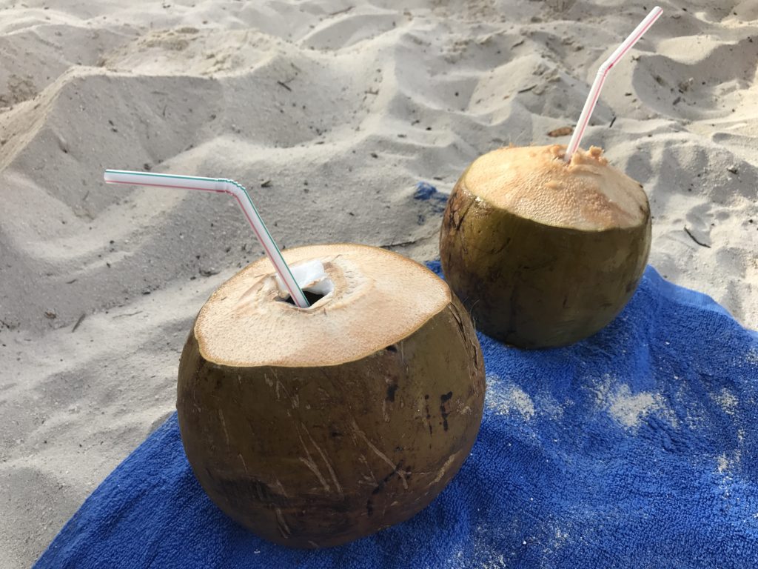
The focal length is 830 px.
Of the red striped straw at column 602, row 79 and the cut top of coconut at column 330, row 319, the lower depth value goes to the cut top of coconut.
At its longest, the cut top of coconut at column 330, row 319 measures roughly 14 centimetres.
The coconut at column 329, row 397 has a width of 17 centimetres.
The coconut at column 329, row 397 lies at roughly 43 centimetres from the camera.
